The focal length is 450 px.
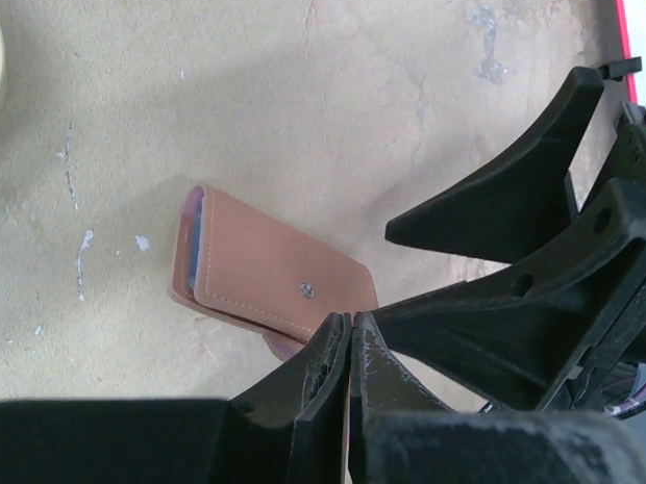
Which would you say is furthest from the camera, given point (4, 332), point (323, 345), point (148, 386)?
point (148, 386)

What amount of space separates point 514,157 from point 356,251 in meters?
0.115

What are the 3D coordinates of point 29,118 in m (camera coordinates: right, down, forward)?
(-0.116, -0.049, 0.193)

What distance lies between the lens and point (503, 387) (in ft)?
0.556

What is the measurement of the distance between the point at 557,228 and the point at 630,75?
27.3 centimetres

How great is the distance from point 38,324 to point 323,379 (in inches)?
6.36

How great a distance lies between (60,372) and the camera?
20.4 centimetres

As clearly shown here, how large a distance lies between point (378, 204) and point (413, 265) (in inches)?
2.02

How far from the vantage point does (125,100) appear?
8.21 inches

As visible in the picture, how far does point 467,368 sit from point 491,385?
11 millimetres

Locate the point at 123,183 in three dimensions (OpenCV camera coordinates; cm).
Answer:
(-8.8, -2.6, 21.0)

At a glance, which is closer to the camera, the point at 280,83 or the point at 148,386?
the point at 148,386

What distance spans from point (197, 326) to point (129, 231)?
0.056 m

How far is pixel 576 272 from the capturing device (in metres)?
0.120

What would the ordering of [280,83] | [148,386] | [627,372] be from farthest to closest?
1. [627,372]
2. [280,83]
3. [148,386]

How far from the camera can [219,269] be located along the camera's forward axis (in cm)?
17.9

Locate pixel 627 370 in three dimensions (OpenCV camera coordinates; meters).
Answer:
(0.346, 0.146, 0.467)

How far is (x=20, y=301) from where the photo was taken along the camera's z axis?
0.640ft

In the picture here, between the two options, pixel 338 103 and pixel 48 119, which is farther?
pixel 338 103

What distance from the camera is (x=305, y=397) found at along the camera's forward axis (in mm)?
78

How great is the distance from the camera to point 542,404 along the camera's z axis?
0.158m

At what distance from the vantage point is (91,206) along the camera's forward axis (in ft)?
0.673

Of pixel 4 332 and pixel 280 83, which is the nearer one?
pixel 4 332
